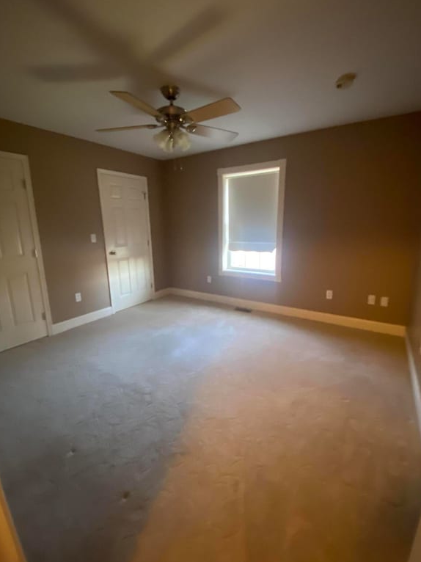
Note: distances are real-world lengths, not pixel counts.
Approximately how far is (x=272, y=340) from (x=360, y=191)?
6.70 feet

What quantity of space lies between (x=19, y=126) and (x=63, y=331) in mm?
2445

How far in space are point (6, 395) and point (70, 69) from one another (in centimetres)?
262

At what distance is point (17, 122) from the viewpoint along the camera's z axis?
2917 millimetres

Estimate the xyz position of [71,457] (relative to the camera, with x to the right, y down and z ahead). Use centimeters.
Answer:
(-85, 108, 168)

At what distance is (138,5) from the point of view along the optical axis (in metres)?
1.40

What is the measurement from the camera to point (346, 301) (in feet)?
11.3

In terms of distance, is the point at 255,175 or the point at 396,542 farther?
the point at 255,175

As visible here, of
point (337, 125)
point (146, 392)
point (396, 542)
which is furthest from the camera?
point (337, 125)

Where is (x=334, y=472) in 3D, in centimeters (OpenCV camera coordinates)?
(70, 108, 153)

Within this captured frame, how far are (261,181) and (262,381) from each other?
2.78 m

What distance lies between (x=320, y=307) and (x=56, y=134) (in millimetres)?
4015

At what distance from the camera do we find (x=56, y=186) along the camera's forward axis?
3.32 m

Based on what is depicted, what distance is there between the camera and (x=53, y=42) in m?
1.67

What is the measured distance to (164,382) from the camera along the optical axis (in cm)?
240

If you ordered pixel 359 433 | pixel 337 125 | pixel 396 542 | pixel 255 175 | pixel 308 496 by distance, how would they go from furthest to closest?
1. pixel 255 175
2. pixel 337 125
3. pixel 359 433
4. pixel 308 496
5. pixel 396 542

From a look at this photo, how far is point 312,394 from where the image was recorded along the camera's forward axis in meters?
2.19

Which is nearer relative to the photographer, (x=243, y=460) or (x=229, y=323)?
(x=243, y=460)

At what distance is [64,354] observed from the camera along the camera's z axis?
2.98 m

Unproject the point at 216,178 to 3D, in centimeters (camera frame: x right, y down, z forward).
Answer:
(10, -161, 416)

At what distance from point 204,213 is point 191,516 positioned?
12.6 ft

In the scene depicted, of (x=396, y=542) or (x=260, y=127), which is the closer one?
(x=396, y=542)

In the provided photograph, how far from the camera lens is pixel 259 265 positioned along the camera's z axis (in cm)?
420
